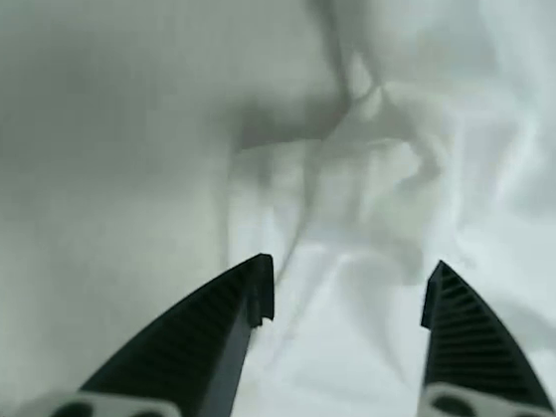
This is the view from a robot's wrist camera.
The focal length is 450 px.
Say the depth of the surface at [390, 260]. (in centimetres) around 16.0 cm
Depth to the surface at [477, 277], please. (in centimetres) around 16.3 cm
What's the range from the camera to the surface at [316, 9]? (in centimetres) around 13.3 cm
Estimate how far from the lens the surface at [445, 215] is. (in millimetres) around 155 mm
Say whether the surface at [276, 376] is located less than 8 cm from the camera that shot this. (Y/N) N
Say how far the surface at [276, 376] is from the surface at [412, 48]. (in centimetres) around 12.9 cm
